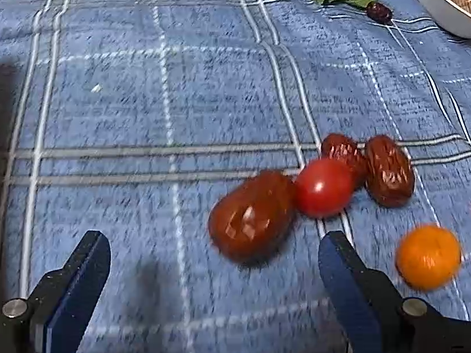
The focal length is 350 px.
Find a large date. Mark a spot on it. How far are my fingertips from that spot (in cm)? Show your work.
Where the fingertips would meet: pixel (214, 233), depth ~ 13.1 cm
Large date: pixel (252, 218), depth ~ 13.9 cm
Ahead = object depth - fingertip depth = 13.9 - 13.1 = 0.8 cm
Right of the fingertips ~ 1.5 cm
Down from the fingertips ~ -0.4 cm
Total distance = sqrt(ahead**2 + right**2 + down**2) = sqrt(0.8**2 + 1.5**2 + (-0.4)**2) = 1.7 cm
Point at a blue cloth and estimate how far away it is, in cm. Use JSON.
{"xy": [132, 78], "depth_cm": 20.3}
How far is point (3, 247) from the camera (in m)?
0.13
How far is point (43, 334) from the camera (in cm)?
6.4
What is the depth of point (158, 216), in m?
0.16
